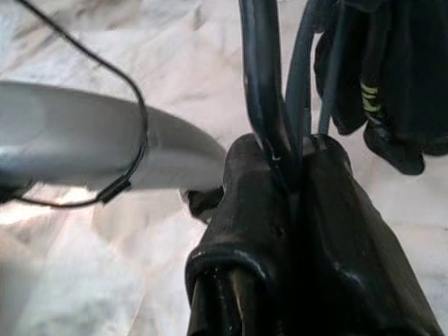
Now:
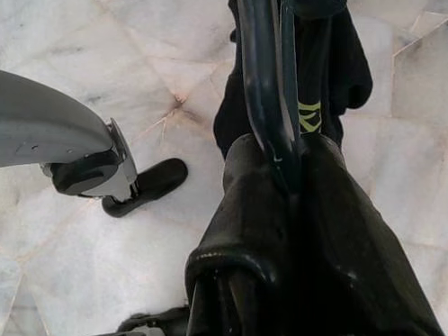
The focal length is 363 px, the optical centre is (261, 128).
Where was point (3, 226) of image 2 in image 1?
[134, 245]
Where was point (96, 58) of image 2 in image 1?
[218, 103]
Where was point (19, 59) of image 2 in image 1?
[158, 104]
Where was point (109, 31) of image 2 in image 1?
[230, 81]
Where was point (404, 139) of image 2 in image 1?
out of view
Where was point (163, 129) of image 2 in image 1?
hidden
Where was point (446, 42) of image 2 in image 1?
out of view
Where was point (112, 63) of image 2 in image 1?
[232, 108]
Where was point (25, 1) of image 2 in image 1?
[166, 57]
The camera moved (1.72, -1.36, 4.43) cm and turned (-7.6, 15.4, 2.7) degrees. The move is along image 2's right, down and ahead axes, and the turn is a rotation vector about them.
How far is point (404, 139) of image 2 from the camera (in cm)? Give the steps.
Same point in image 1: out of view, so can't triangulate
Depth: about 82.8 cm
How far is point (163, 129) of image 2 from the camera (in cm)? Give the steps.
Same point in image 1: hidden, so can't triangulate
Depth: about 84.1 cm
